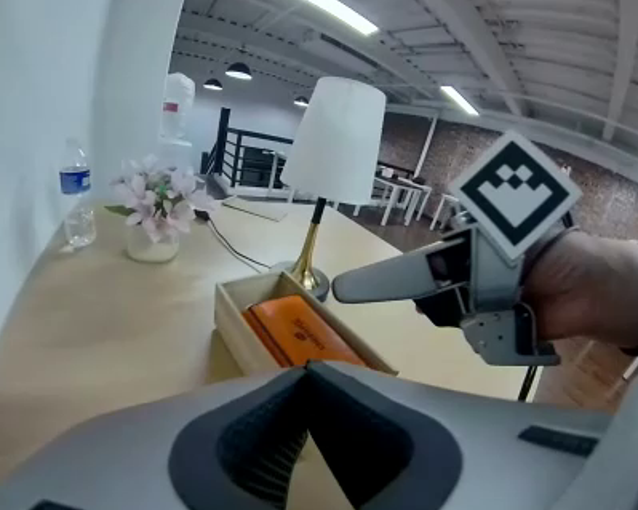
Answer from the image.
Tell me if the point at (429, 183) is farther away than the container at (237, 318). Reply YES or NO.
YES.
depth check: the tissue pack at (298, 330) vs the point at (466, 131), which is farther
The point at (466, 131).
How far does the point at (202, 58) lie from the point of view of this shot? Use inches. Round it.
138 in.
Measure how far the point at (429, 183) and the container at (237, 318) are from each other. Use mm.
5234 mm.
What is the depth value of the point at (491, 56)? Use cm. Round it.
193 cm.
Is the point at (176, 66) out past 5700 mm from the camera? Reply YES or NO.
NO.
